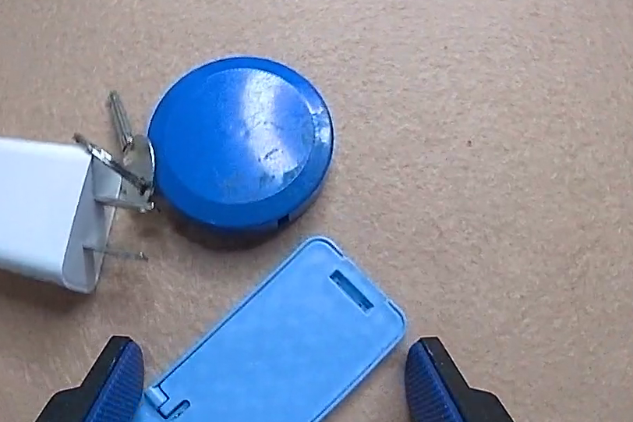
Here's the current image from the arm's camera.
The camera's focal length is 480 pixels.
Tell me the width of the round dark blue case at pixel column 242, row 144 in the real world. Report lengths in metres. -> 0.047
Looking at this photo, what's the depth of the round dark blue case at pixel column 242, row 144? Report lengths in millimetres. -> 123
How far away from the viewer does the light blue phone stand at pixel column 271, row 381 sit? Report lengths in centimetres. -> 11.6
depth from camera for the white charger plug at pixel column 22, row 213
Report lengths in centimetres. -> 11.0
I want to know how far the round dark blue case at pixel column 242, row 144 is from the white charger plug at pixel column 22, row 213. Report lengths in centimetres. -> 5.9
